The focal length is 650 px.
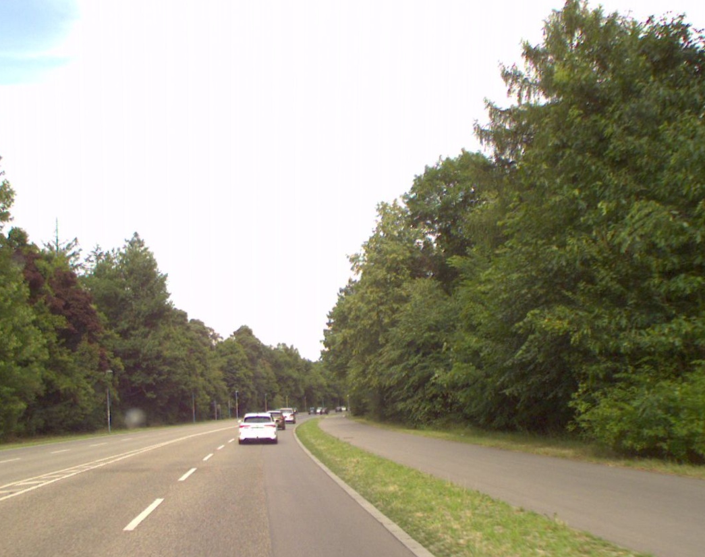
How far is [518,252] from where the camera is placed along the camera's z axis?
856 inches

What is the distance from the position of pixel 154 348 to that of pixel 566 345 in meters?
52.6

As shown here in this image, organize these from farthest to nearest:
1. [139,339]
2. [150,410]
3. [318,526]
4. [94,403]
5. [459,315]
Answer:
[150,410] → [139,339] → [94,403] → [459,315] → [318,526]

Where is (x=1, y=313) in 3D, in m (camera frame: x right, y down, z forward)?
(-20.25, 1.76, 35.14)

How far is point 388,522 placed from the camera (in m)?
8.42

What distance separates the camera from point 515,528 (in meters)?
7.56

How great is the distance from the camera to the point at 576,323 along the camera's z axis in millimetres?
16853

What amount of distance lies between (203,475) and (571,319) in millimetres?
9444

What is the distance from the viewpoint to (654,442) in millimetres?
14056

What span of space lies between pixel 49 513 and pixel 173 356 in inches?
2439

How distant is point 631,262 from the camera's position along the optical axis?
16.6 meters

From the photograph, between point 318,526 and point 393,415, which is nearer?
point 318,526

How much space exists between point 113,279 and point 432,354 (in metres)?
42.6

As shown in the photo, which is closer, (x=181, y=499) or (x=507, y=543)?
(x=507, y=543)

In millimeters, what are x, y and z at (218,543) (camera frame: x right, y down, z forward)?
(-1532, 2960, 6972)

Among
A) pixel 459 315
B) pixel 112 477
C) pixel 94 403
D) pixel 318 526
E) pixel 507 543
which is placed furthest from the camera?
pixel 94 403

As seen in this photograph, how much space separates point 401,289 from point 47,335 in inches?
973

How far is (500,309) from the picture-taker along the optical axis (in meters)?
21.1

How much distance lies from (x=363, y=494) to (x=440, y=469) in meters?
4.20

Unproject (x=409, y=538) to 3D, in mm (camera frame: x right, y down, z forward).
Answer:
(635, 2947, 7363)

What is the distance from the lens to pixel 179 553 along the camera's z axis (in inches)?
246

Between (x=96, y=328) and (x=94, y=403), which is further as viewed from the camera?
(x=96, y=328)

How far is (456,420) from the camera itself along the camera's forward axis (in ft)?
113
